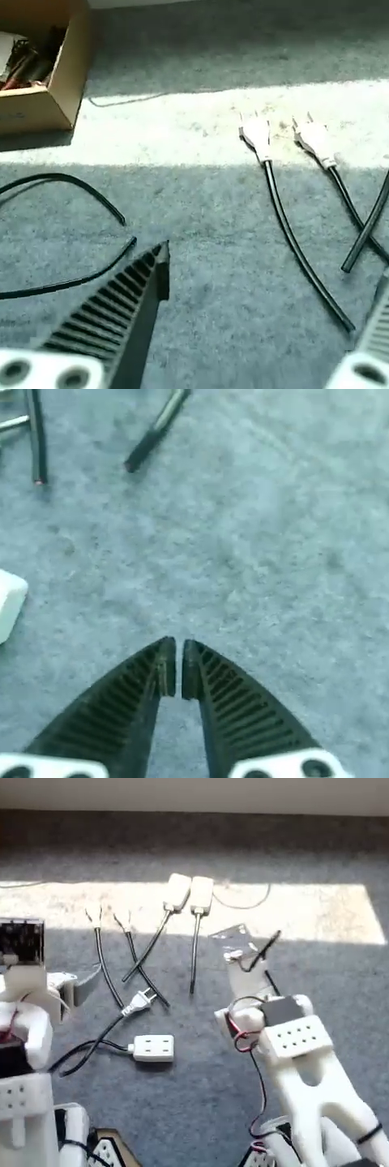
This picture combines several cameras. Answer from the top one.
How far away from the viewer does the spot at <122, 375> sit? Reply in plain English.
The camera is 8.2 cm from the spot at <122, 375>.

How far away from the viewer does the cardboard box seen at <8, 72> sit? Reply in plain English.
35.5 cm from the camera.

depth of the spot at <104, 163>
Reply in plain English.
Its depth is about 30.0 cm.

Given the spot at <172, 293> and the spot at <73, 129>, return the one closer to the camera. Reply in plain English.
The spot at <172, 293> is closest.

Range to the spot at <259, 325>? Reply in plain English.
I'd say 22.3 cm.

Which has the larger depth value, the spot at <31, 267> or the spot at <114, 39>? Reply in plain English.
That's the spot at <114, 39>.

